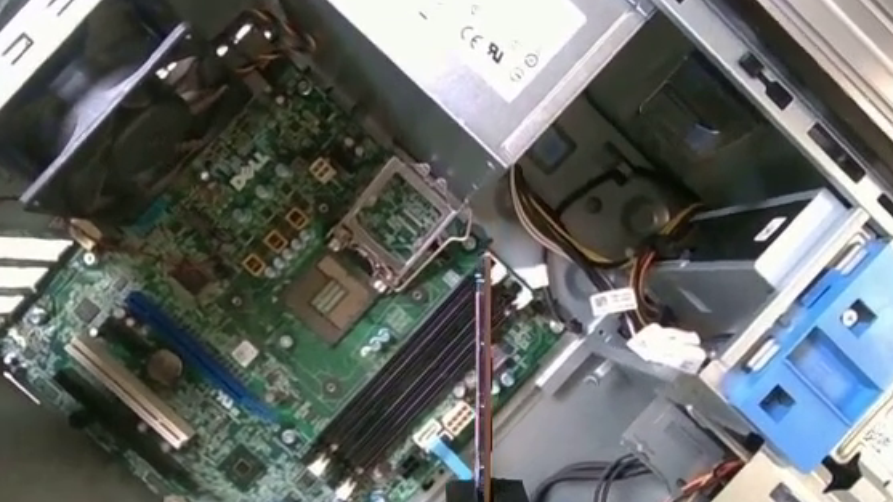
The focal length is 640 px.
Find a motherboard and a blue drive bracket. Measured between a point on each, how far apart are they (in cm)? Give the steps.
Motherboard: at (263, 342), depth ≈ 37.6 cm
Blue drive bracket: at (866, 319), depth ≈ 23.4 cm
Gap across the image ≈ 26.3 cm
Depth gap = 37.6 - 23.4 = 14.2 cm
Distance = √(gap across the image² + depth gap²) = √(26.3² + 14.2²) = 29.9 cm
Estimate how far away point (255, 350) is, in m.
0.376
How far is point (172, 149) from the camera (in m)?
0.297
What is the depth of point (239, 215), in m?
0.364
